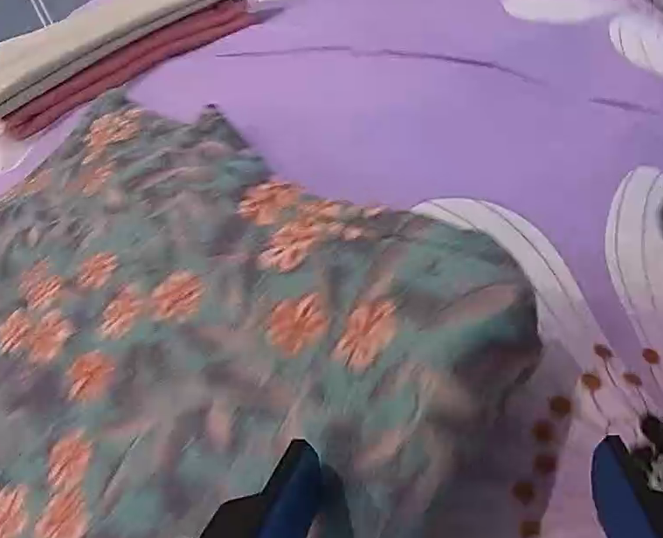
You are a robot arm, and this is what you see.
Estimate the extra distance from the camera to the point at x=632, y=254 compared with the point at x=447, y=351. No need to be exact. Tell me briefly. 2 inches.
Estimate the extra distance from the camera to the point at x=126, y=216 compared with the point at x=89, y=349. No need to be exact. Tell me briefly. 1 inch.
Estimate the extra distance from the camera to the point at x=489, y=217 compared with the point at x=392, y=495. No need to be exact. Tell me briefly. 3 inches.
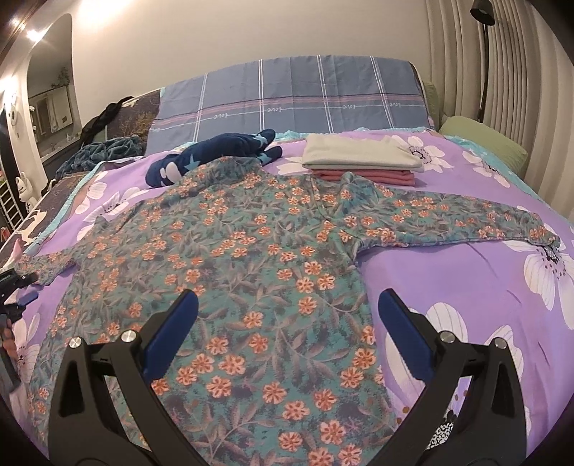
Estimate the extra distance from the camera to the point at x=372, y=112 compared with the point at x=258, y=207. No need to be exact. Tell me briefly. 23 inches.
Estimate the extra distance from the camera to the point at x=267, y=244 compared with the point at x=204, y=333. No need to be exact. Tell me briefly. 4 inches.
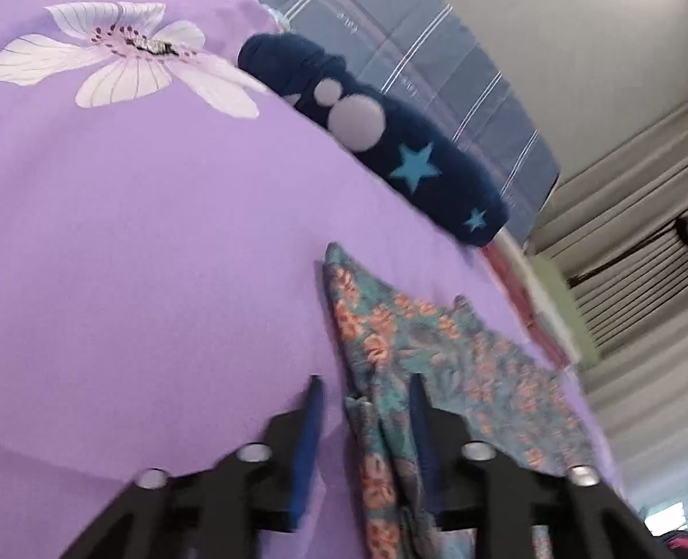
Estimate the extra distance from the camera to the point at x=390, y=328 compared with the point at x=534, y=512. No need to be exact. Tell me briefly. 5 inches.
Estimate the extra distance from the camera to the point at x=652, y=369 compared with the point at x=110, y=93. No need to be exact. Tell me briefly. 33 inches.
